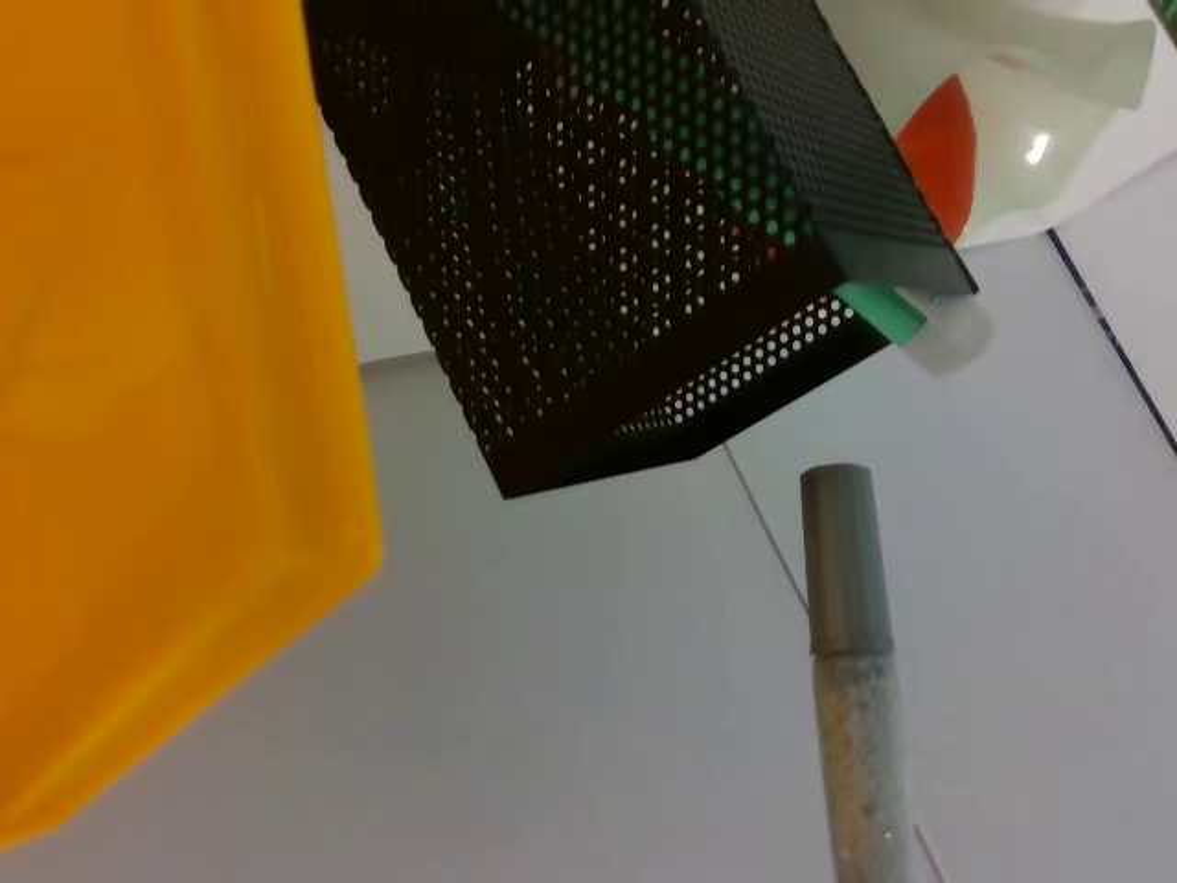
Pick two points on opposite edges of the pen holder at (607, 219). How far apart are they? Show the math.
Real size ≈ 9.5 cm
Edge pixels: (401, 276), (849, 66)
Size in pixels = √((849 − 401)² + (276 − 66)²) = 495 px
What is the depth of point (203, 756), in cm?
35.5
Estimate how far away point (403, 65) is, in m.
0.199
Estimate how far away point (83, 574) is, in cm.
17.1
